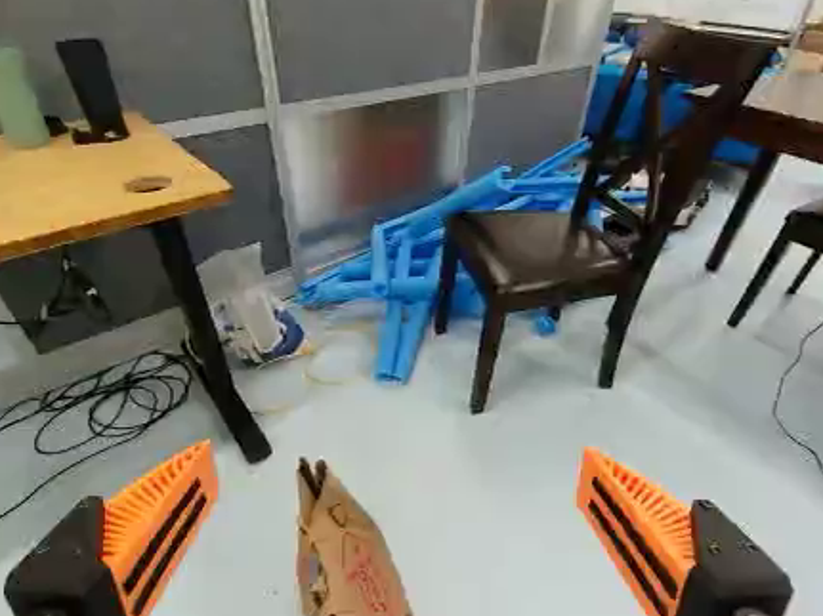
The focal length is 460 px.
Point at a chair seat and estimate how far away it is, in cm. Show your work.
Position in the image: (527, 252)
Opposite edges: (463, 251), (613, 251)
Size in pixels = 613 − 463 = 150 px
Actual size ≈ 39.4 cm
Depth = focal length × actual size ÷ size in pixels = 460 × 39.4 ÷ 150 = 120.8 cm
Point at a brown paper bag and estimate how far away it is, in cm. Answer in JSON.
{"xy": [354, 601], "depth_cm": 68.9}
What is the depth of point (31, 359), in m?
1.31
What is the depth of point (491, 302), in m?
1.08
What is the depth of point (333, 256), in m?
1.80
